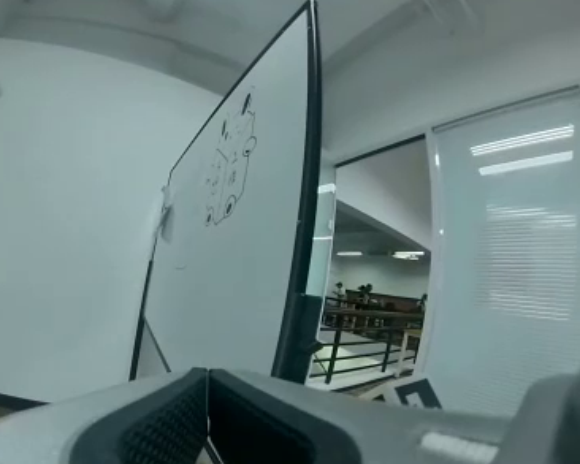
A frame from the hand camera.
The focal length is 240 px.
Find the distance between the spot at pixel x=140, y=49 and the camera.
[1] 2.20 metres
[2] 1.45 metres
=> [2]
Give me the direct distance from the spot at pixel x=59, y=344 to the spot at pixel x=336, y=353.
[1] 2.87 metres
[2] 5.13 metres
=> [1]
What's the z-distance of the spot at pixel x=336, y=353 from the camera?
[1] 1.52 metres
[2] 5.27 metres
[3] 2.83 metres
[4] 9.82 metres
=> [3]
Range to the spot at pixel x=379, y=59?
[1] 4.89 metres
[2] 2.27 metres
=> [2]
